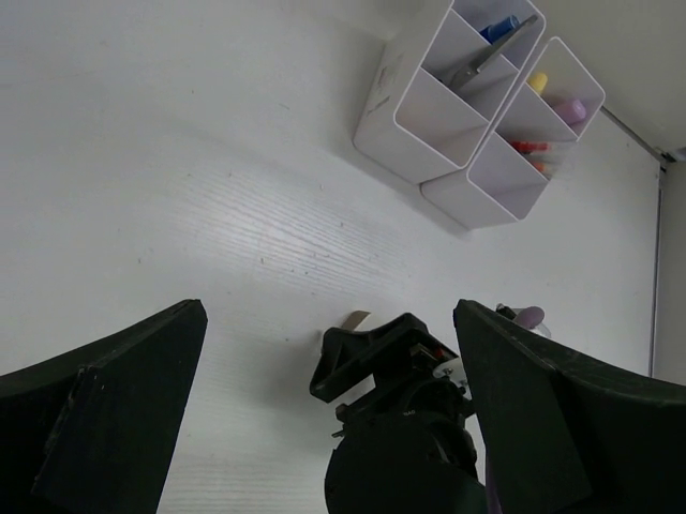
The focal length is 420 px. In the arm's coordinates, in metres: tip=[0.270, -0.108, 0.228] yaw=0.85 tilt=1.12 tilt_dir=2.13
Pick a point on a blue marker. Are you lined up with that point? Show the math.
Blue marker: pixel (495, 29)
Going straight down, the gripper lands at: (200, 318)
Error right in the image ≈ 0.221 m
Error up in the image ≈ 0.258 m
Image right, in the arm's axes = (cos(yaw), sin(yaw)) = (cos(0.85), sin(0.85)) = (0.660, 0.751)
Image up, in the arm's axes = (-sin(yaw), cos(yaw)) = (-0.751, 0.660)
Move = error right · image right + error up · image up = 0.221 · (0.660, 0.751) + 0.258 · (-0.751, 0.660) = (-0.048, 0.336) m
Goal = tip + move = (0.270, -0.108) + (-0.048, 0.336) = (0.222, 0.228) m
Length of the move = √((-0.048)² + 0.336²) = 0.339 m
Lined up (within 0.02 m)? 0.339 ≥ 0.02, so no
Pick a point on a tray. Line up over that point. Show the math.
Tray: pixel (413, 118)
Going straight down, the gripper lands at: (200, 318)
Error right in the image ≈ 0.192 m
Error up in the image ≈ 0.202 m
Image right, in the arm's axes = (cos(yaw), sin(yaw)) = (cos(0.85), sin(0.85)) = (0.660, 0.751)
Image up, in the arm's axes = (-sin(yaw), cos(yaw)) = (-0.751, 0.660)
Move = error right · image right + error up · image up = 0.192 · (0.660, 0.751) + 0.202 · (-0.751, 0.660) = (-0.025, 0.278) m
Goal = tip + move = (0.270, -0.108) + (-0.025, 0.278) = (0.245, 0.170) m
Length of the move = √((-0.025)² + 0.278²) = 0.279 m
Lined up to begin with (within 0.02 m)? 0.279 ≥ 0.02, so no
